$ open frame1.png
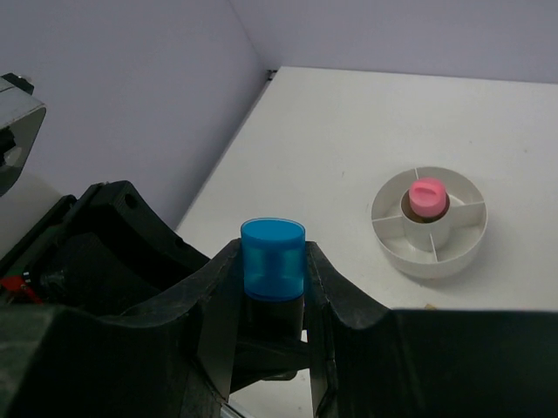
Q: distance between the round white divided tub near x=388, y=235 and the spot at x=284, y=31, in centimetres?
53.7 centimeters
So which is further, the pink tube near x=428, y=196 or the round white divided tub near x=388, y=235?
the round white divided tub
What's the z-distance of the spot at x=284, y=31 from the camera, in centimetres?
77.7 centimeters
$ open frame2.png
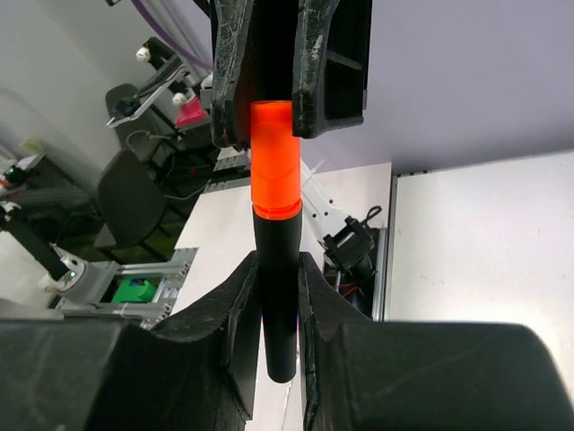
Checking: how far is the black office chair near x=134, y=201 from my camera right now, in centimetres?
177.9 centimeters
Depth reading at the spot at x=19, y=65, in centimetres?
211.1 centimeters
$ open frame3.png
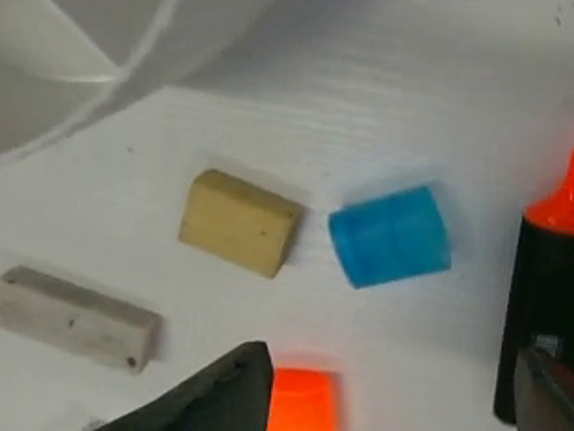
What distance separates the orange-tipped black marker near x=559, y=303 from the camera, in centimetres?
20.0 centimeters
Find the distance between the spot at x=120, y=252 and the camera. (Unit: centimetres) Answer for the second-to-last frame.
246.4 centimeters
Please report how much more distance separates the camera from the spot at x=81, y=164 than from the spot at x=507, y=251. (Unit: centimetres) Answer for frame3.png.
3.4 centimeters
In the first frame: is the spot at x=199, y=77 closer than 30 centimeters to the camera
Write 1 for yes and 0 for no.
0
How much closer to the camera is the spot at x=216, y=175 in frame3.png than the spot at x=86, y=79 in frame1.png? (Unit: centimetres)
34.2 centimeters
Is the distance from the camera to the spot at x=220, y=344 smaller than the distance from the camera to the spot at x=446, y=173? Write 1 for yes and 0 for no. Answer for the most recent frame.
0
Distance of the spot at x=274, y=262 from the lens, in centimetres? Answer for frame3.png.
22.6 centimeters
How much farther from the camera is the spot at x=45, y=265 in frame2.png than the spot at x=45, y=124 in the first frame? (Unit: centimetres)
38.2 centimeters
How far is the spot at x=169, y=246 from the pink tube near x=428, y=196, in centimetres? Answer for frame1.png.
33.5 centimeters
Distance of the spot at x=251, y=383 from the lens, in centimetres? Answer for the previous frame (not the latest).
9.9 centimeters
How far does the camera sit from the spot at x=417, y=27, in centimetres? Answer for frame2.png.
59.7 centimeters
